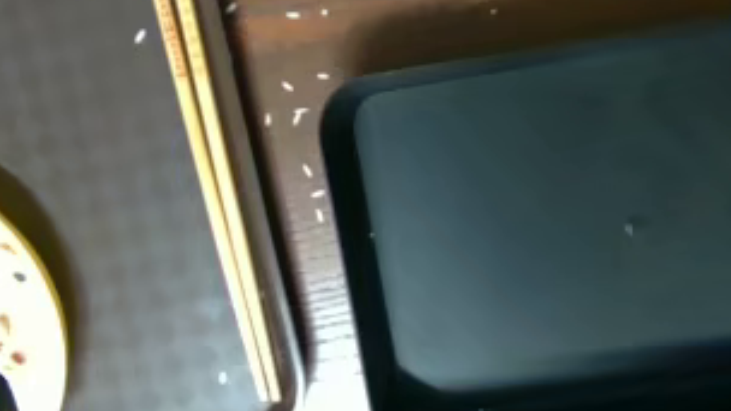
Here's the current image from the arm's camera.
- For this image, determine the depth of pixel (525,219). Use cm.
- around 37.2 centimeters
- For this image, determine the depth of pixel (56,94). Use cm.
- around 38.9 centimeters
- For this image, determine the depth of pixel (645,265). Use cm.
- around 37.0 centimeters
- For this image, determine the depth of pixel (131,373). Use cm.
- around 41.4 centimeters
